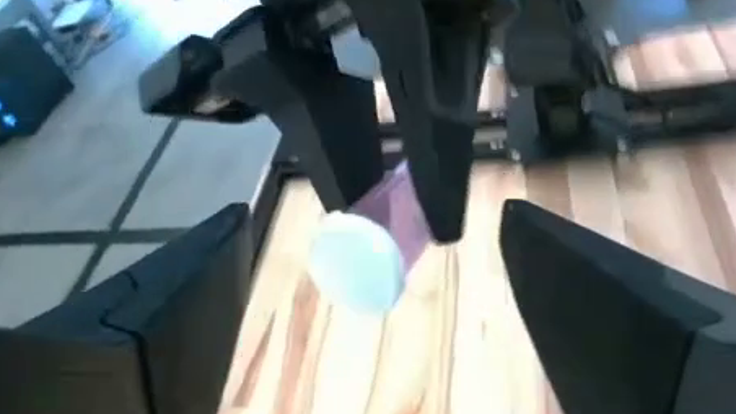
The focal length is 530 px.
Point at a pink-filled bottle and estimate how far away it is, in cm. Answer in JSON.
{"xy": [370, 243], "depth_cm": 12.9}
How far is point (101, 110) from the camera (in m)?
3.045
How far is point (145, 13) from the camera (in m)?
3.897
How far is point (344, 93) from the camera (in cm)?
18.7
